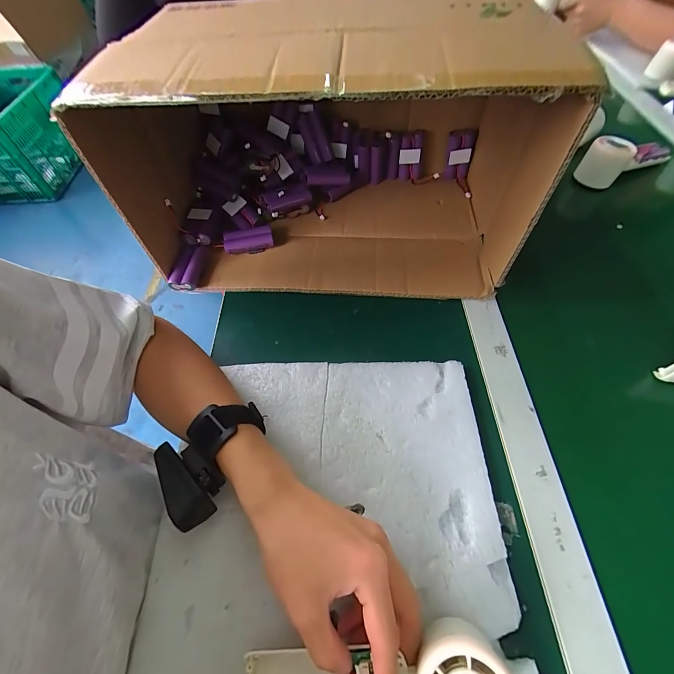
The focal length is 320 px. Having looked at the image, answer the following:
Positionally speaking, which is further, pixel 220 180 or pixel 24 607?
pixel 220 180

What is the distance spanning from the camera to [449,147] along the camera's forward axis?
474mm

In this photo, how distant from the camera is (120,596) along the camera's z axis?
225 mm

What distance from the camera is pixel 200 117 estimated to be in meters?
0.435

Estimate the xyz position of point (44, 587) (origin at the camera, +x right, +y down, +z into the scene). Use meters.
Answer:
(-0.154, 0.132, 0.172)

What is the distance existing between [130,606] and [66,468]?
11.6 centimetres

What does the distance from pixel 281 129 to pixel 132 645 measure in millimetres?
559

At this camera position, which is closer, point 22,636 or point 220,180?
point 22,636

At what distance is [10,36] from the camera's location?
1.530 m

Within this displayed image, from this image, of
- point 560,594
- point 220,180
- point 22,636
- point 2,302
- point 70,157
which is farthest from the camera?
point 70,157

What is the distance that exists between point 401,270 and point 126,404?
360mm

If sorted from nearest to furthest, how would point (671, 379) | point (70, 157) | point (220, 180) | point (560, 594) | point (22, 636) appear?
point (22, 636) → point (560, 594) → point (671, 379) → point (220, 180) → point (70, 157)

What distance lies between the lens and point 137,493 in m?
0.263

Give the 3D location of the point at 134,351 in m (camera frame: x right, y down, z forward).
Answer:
(-0.182, 0.012, 0.288)

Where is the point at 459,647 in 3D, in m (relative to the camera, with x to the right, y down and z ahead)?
(0.070, 0.175, 0.189)

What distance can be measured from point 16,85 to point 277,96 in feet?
8.301

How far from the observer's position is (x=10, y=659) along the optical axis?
15.5 centimetres

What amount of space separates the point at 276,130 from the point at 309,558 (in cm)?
49.9

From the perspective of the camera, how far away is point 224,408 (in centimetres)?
26.7

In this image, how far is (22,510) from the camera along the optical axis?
167 millimetres

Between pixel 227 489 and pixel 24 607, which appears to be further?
pixel 227 489

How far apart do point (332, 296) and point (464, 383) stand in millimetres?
183

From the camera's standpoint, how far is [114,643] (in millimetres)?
218
